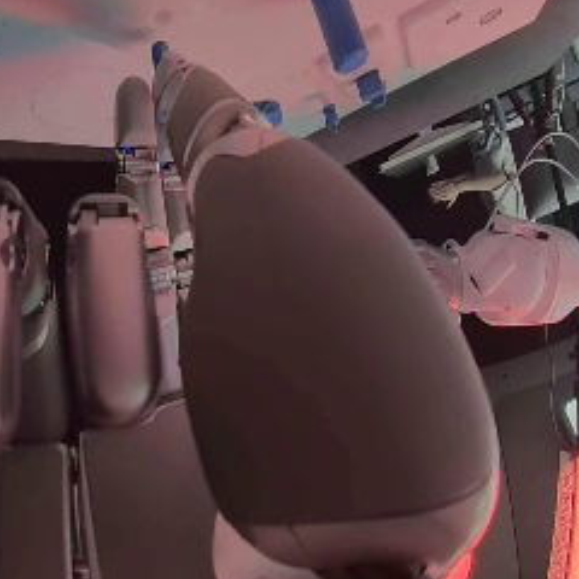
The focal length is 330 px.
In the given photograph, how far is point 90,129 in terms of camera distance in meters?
0.18

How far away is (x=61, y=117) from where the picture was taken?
157mm

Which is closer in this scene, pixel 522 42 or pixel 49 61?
pixel 49 61

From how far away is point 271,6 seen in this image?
0.461 ft

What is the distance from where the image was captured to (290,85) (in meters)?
0.24

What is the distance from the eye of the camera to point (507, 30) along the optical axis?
265 millimetres

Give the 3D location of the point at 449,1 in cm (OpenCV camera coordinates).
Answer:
(11.9, -15.2, 17.5)

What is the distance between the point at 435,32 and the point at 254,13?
0.539 feet

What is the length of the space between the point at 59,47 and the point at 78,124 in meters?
0.08

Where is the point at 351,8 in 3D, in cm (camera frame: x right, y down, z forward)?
(2.9, -9.2, 11.4)

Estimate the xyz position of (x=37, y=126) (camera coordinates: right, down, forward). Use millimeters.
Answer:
(-160, -76, 154)

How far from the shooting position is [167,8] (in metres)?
0.12

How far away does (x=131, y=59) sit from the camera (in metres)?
0.14

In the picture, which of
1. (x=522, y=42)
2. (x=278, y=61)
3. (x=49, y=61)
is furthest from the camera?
(x=522, y=42)

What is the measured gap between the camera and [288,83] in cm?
23.7

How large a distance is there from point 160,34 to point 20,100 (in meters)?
0.09

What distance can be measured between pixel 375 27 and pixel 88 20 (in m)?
0.19

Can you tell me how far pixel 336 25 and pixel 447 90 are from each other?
427 millimetres

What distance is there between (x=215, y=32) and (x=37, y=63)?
0.313 ft

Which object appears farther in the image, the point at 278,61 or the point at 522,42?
the point at 522,42

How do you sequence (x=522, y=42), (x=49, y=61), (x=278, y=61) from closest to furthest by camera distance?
(x=49, y=61) → (x=278, y=61) → (x=522, y=42)

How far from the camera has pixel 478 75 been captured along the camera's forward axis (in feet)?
1.37
